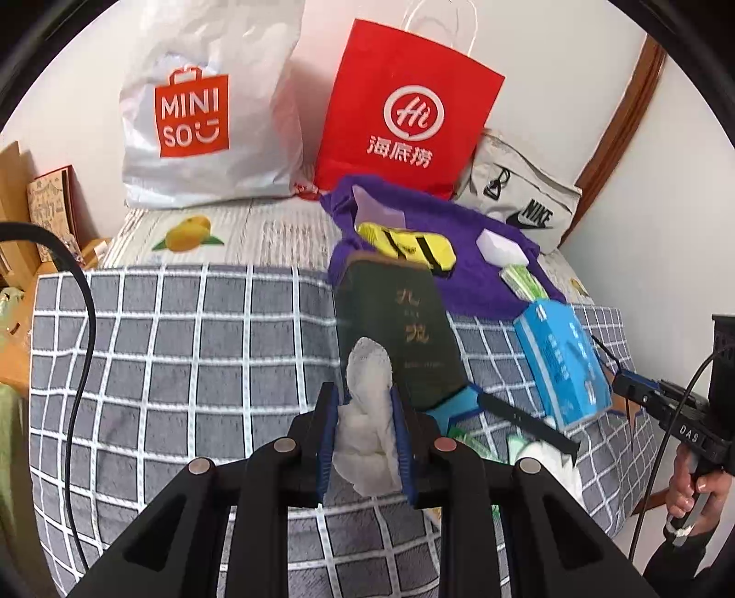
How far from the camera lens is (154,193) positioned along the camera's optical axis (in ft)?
0.847

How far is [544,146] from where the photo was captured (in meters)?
0.492

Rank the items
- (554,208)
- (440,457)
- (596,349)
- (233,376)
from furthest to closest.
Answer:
(554,208) > (596,349) > (233,376) > (440,457)

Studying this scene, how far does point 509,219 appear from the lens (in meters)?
0.450

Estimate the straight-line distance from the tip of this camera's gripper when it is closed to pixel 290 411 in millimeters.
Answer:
92

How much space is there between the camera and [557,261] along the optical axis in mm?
558

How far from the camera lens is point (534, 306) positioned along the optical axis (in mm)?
301

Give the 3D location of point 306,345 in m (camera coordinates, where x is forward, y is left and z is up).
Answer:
(0.228, 0.046, -0.021)

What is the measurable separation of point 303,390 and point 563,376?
0.877 ft

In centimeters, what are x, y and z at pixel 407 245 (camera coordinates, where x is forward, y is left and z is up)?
(31.6, -5.1, 8.5)

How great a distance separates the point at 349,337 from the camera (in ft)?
0.682

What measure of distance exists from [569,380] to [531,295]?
5.71 inches

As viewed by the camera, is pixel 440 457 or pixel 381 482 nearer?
pixel 440 457

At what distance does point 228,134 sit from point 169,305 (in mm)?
182

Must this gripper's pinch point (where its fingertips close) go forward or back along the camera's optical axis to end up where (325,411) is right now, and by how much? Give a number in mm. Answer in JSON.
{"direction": "back", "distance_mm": 36}

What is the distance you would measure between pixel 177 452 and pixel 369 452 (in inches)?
5.75

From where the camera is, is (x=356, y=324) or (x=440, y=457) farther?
(x=356, y=324)

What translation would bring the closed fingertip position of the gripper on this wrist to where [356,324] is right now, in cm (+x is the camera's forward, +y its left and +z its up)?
(6.6, 0.4, 3.1)

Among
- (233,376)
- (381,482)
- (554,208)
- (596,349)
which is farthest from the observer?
(554,208)

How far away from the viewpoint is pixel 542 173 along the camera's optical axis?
0.413 m

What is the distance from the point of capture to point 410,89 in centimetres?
27.6

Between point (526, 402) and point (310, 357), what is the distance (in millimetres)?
238

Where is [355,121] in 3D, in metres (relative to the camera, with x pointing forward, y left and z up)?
(0.315, 0.009, 0.270)

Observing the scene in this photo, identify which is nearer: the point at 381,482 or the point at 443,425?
the point at 381,482

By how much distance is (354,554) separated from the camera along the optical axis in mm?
142

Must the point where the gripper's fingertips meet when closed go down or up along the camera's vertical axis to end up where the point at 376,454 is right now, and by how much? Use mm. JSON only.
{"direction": "down", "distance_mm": 19}

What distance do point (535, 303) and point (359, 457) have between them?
11.68 inches
